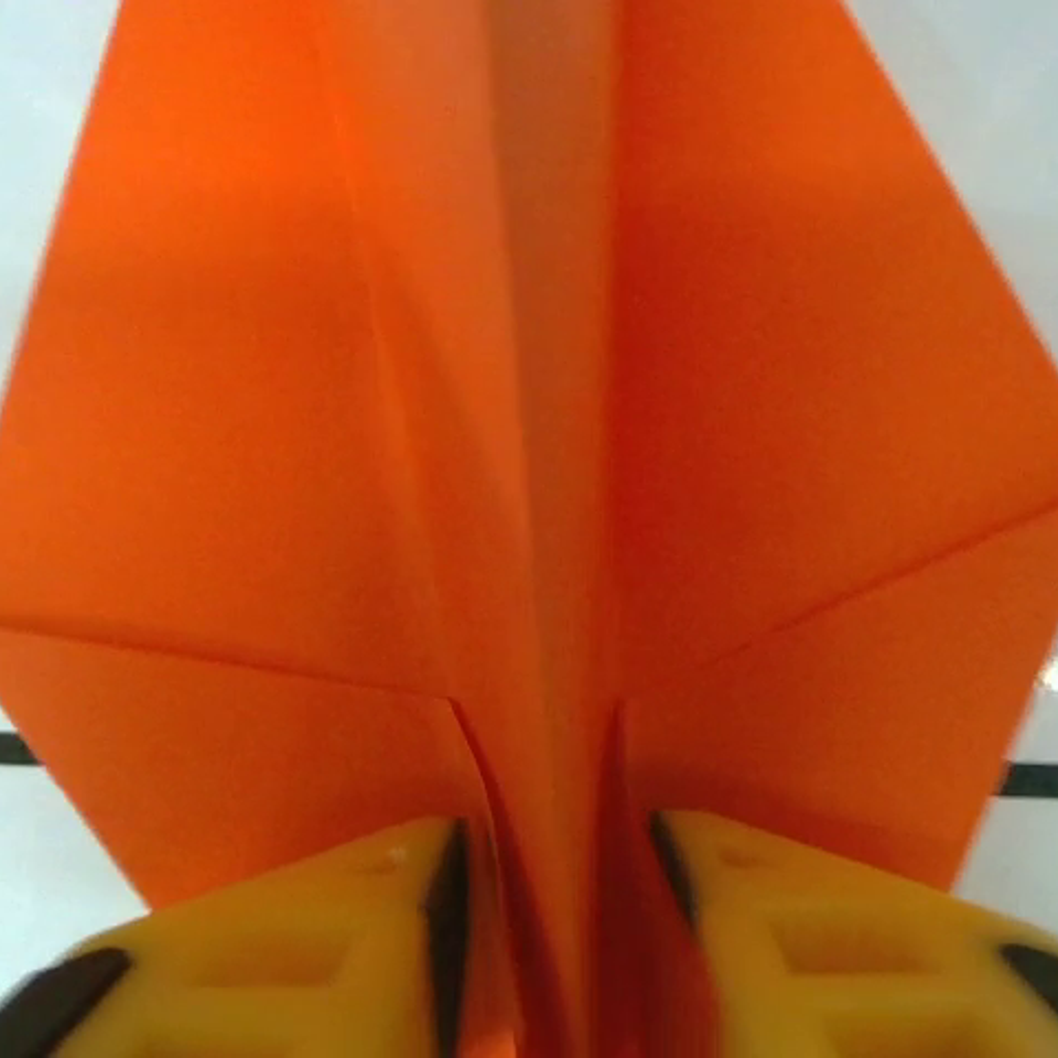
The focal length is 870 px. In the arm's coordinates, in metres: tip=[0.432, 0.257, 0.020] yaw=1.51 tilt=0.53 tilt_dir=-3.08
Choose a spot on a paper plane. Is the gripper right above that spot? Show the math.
Paper plane: at (541, 444)
Spot straight below the gripper: (558, 859)
Offset right in the picture ≈ -0.001 m
Offset up in the picture ≈ 0.044 m
Picture right, in the arm's axes = (cos(yaw), sin(yaw)) = (cos(1.51), sin(1.51)) = (0.061, 0.998)
Picture up, in the arm's axes = (-sin(yaw), cos(yaw)) = (-0.998, 0.061)
Move = offset right * picture right + offset up * picture up = -0.001 * (0.061, 0.998) + 0.044 * (-0.998, 0.061) = (-0.044, 0.002) m
Goal = tip + move = (0.432, 0.257) + (-0.044, 0.002) = (0.388, 0.259) m
Distance to move = sqrt((-0.044)^2 + 0.002^2) = 0.044 m
Lined up (within 0.02 m)? 0.044 >= 0.02, so no
